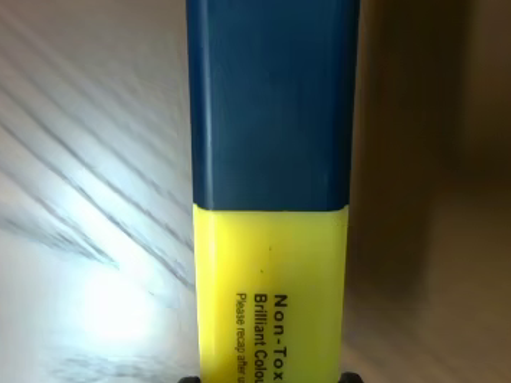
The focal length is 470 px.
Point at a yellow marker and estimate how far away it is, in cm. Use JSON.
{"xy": [271, 30], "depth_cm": 6.0}
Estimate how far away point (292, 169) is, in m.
0.065
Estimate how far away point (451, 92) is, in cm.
13.2
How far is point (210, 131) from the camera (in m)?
0.064
